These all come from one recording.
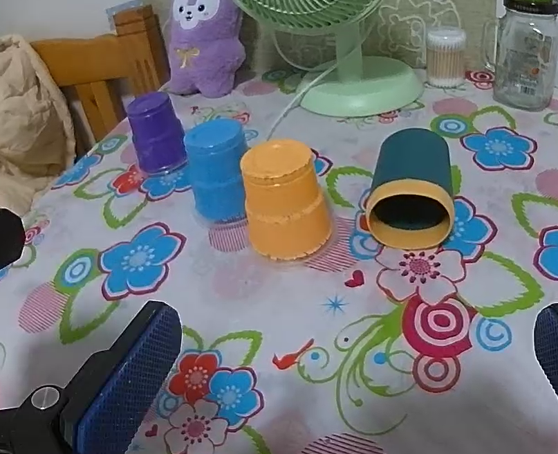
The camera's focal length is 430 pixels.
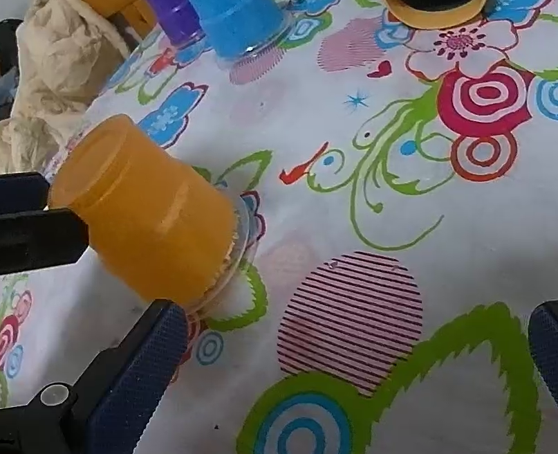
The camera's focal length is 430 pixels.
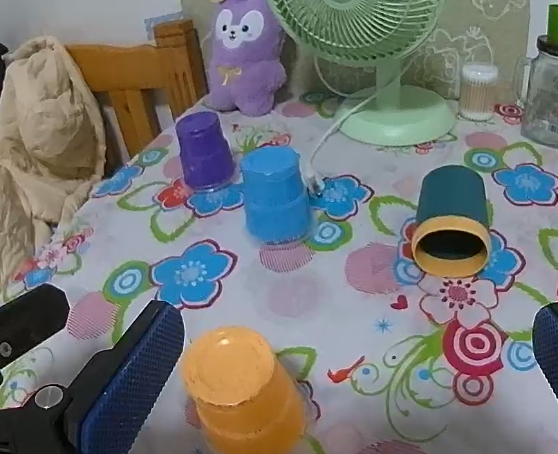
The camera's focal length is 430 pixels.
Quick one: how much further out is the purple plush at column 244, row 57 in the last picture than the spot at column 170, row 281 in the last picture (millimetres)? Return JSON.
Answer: {"result_mm": 212}
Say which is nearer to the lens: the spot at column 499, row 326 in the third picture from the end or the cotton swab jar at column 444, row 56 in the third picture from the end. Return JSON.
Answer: {"result": "spot at column 499, row 326 in the third picture from the end"}
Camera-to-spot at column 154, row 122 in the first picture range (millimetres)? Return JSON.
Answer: {"result_mm": 445}
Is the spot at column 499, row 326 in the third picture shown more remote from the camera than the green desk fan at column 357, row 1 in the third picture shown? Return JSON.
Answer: {"result": false}
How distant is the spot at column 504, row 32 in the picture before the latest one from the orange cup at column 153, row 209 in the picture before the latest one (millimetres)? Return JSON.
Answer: {"result_mm": 206}
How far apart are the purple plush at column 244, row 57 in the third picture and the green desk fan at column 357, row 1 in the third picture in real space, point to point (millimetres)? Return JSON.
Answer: {"result_mm": 256}
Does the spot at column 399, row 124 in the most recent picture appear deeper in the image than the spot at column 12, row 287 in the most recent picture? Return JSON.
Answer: {"result": true}
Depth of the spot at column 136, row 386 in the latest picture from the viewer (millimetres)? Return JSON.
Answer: {"result_mm": 91}
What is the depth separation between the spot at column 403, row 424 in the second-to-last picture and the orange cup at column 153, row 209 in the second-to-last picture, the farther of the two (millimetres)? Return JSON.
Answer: {"result_mm": 42}
